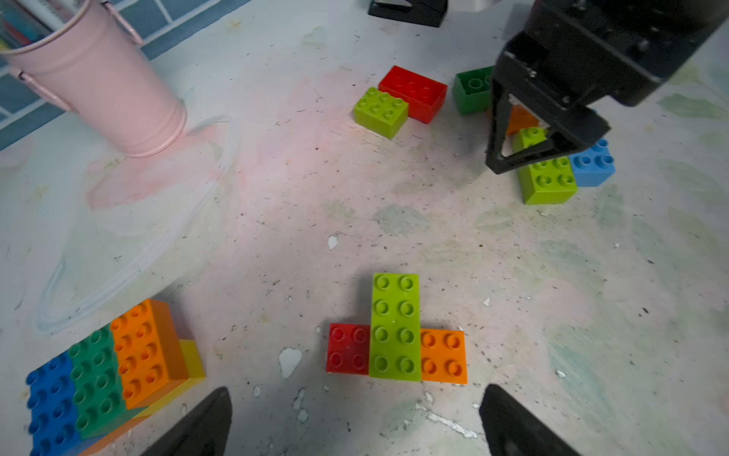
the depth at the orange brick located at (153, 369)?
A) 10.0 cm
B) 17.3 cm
B
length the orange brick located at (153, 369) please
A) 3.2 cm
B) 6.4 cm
B
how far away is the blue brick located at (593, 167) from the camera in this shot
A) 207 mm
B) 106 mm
A
